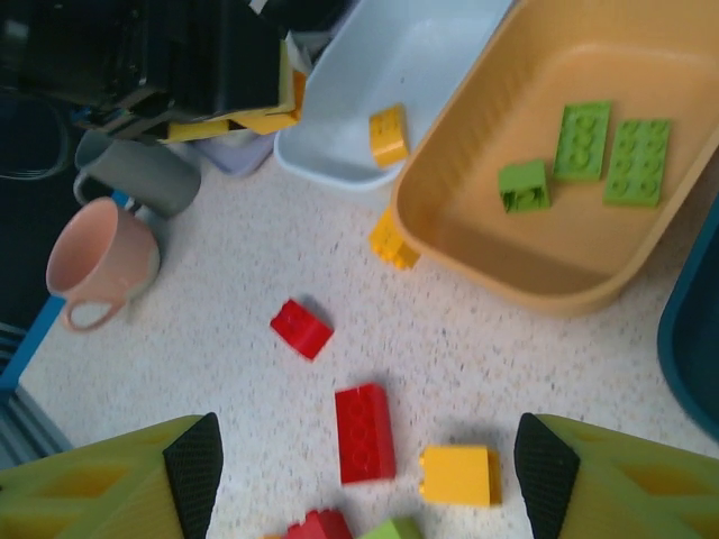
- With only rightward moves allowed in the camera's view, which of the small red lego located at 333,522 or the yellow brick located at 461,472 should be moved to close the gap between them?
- The small red lego
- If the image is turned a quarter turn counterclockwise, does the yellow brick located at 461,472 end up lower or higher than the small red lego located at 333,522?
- Higher
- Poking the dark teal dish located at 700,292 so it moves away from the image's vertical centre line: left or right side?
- Left
